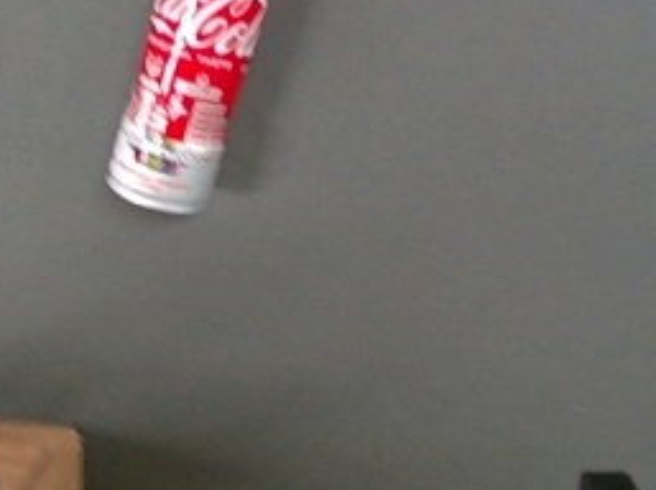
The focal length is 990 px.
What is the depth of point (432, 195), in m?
0.529
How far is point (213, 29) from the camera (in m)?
0.454
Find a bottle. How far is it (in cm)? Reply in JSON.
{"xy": [208, 14], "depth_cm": 45.2}
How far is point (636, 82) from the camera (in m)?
0.515
